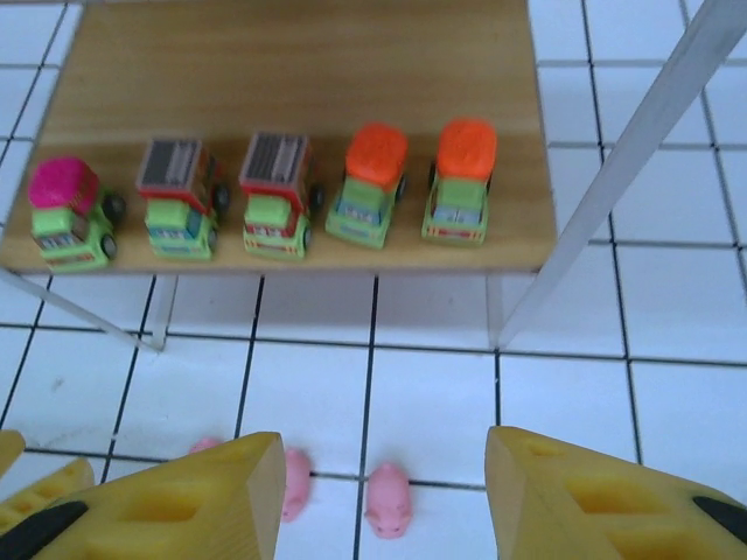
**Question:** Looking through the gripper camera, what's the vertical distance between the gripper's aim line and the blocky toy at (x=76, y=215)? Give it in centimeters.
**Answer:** up 0.5 cm

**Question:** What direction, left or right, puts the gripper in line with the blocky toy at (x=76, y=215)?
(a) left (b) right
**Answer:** (a) left

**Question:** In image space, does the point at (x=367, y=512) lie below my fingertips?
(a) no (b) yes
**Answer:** (b) yes

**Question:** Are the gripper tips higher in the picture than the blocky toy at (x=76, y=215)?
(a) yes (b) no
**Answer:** (b) no

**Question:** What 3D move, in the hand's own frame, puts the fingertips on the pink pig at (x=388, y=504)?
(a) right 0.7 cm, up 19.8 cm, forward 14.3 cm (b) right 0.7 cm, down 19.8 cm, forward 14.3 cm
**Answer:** (b) right 0.7 cm, down 19.8 cm, forward 14.3 cm

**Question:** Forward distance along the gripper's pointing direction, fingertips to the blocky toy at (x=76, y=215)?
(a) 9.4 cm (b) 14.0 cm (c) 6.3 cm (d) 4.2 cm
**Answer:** (b) 14.0 cm

